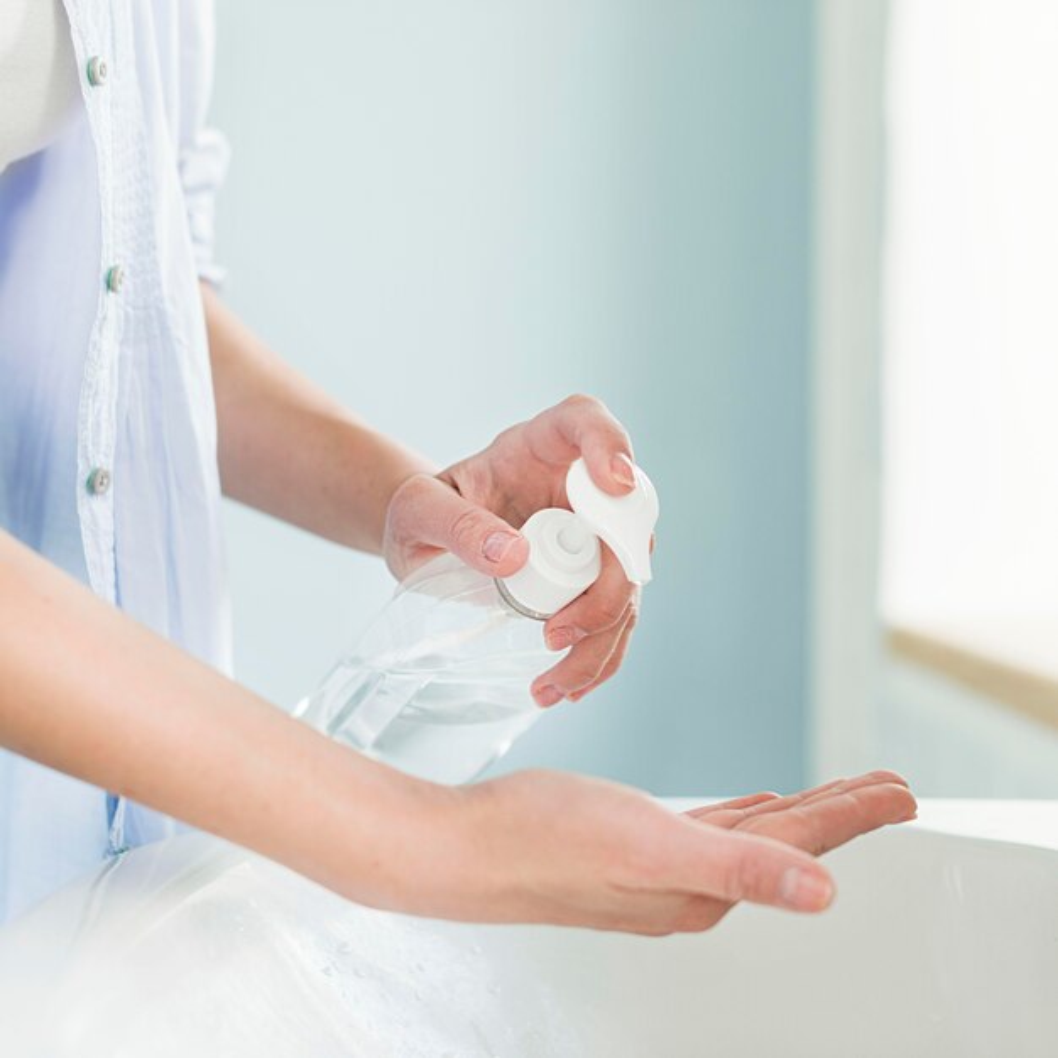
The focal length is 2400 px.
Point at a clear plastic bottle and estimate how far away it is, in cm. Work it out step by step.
Position in the image: (474, 641)
Edges: (352, 746), (649, 485)
Span in pixels = √((649 - 352)² + (746 - 485)²) = 395 px
Real span ≈ 15.3 cm
Depth = focal length · real span / span in pixels = 2400 · 15.3 / 395 = 93.0 cm
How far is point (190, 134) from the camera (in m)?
1.076
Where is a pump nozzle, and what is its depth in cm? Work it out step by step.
Position in the image: (580, 543)
Edges: (509, 604), (653, 485)
Span in pixels = √((653 - 509)² + (604 - 485)²) = 187 px
Real span ≈ 6.1 cm
Depth = focal length · real span / span in pixels = 2400 · 6.1 / 187 = 78.3 cm
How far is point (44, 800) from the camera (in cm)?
89.3
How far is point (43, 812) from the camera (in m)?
0.893
